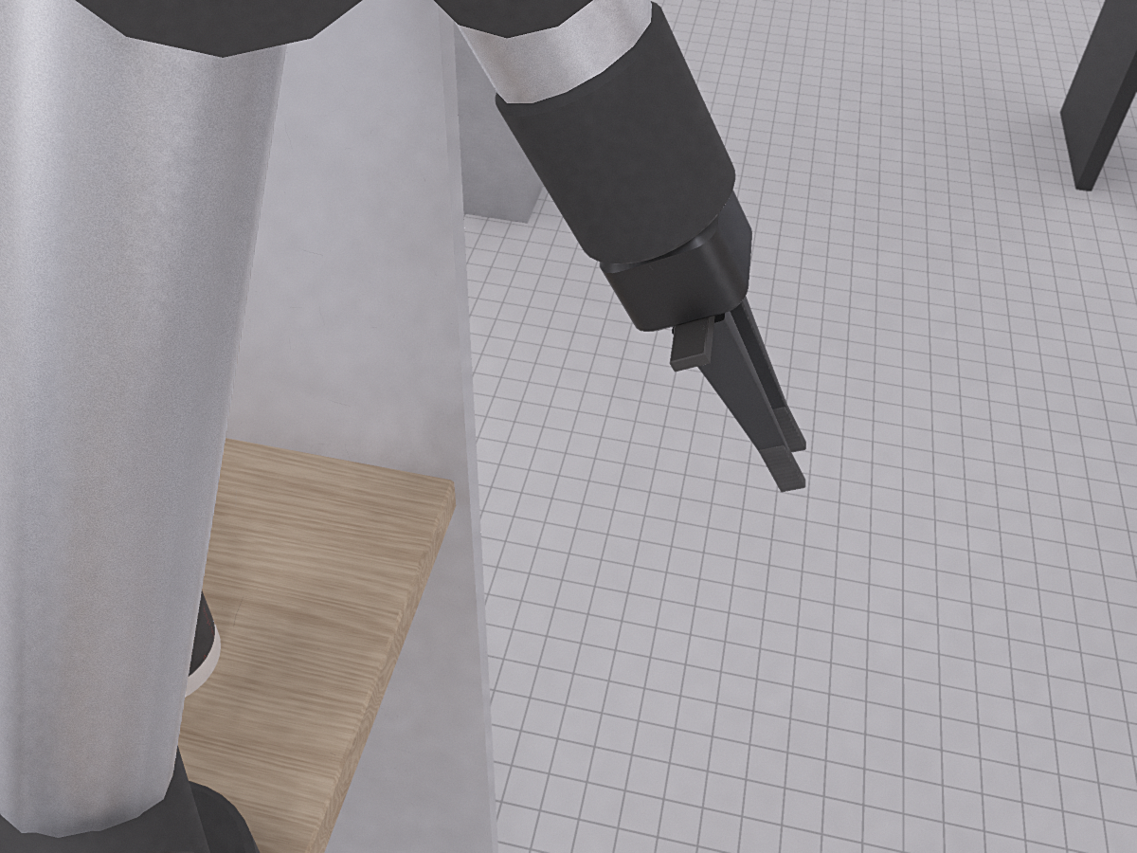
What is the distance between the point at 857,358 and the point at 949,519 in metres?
0.39

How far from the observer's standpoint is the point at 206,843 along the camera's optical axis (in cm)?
41.0

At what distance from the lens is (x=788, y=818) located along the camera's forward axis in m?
1.34

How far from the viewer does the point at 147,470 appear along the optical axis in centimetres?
27.7

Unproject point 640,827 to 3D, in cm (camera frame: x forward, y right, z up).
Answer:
(132.8, 9.1, -50.7)

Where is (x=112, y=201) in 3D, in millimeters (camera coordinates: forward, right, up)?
(226, -98, 48)

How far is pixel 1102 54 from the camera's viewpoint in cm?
232.5

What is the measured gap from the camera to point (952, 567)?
1.62 metres

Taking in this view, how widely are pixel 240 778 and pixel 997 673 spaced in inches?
48.87

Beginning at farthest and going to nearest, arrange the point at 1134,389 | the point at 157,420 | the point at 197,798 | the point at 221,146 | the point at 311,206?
1. the point at 1134,389
2. the point at 311,206
3. the point at 197,798
4. the point at 157,420
5. the point at 221,146

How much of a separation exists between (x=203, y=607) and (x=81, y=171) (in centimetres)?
38.6

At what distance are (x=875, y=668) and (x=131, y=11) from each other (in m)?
1.47

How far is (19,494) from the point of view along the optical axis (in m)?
0.28

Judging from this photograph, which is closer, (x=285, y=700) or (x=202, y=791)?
(x=202, y=791)

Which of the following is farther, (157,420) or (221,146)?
(157,420)

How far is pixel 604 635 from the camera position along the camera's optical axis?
4.992 ft

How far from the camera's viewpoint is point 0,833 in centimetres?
37.9

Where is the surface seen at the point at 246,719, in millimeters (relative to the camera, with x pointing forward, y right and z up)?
(567, -173, -158)

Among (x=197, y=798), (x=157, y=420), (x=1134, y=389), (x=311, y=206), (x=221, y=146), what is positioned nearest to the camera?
(x=221, y=146)

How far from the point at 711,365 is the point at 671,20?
2671 millimetres

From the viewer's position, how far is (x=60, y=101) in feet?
0.70

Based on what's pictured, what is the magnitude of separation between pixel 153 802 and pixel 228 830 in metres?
0.11

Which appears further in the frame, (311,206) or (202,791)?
(311,206)
